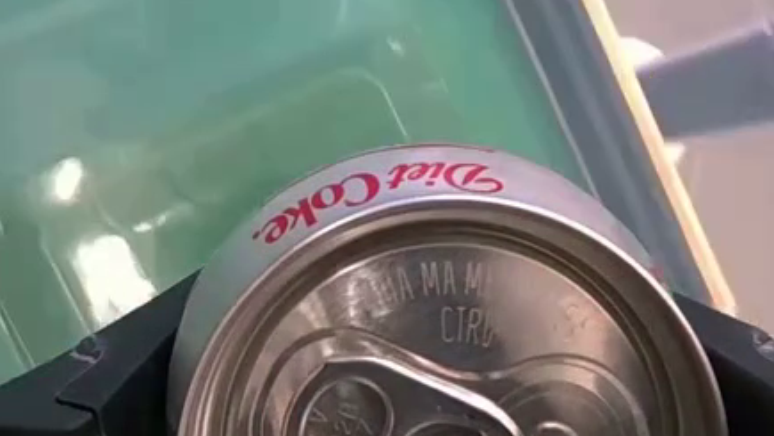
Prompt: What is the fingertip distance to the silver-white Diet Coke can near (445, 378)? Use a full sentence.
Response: The silver-white Diet Coke can near (445, 378) sits 4.8 centimeters from the gripper's fingertips.

